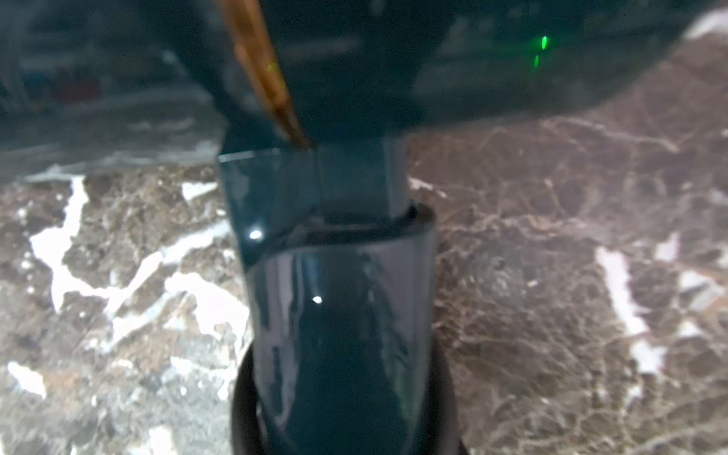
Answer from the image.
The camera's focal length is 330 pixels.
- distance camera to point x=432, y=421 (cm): 6
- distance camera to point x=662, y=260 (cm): 9
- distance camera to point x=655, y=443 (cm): 10
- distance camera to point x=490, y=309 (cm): 10
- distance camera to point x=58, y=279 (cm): 10
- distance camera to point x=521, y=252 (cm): 9
